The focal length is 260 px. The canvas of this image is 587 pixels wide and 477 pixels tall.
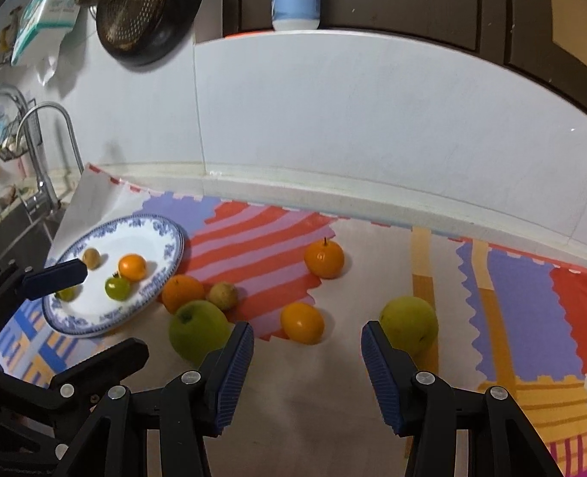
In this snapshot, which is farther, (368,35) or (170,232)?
(170,232)

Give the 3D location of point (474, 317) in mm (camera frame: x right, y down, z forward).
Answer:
(186, 79, 217)

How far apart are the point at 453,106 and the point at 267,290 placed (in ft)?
0.944

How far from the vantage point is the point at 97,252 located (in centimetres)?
28.1

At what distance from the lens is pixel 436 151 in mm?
268

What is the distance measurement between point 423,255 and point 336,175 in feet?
0.489

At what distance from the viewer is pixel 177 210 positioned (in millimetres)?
379

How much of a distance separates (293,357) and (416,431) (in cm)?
15.2

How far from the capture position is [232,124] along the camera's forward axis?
33.2 centimetres

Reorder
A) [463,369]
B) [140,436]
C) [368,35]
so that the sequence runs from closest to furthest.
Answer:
[140,436], [463,369], [368,35]

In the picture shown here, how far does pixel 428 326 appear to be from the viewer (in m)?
0.171

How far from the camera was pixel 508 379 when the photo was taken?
6.12 inches

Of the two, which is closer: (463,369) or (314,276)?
(463,369)

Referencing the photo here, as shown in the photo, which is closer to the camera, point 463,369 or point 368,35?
point 463,369

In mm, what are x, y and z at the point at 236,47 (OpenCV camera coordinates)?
(-75, -240, 262)

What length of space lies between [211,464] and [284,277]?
19.2 cm

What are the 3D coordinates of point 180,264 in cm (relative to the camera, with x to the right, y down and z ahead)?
(-13.2, 2.9, 28.8)

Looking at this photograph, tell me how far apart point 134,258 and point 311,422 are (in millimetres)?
241

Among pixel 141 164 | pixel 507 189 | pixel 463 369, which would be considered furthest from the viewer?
pixel 141 164

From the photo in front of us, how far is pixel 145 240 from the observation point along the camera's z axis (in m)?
0.320

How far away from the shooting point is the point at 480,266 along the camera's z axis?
0.273 m

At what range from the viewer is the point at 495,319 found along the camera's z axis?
211 millimetres

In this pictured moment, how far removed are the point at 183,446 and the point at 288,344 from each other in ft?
0.554
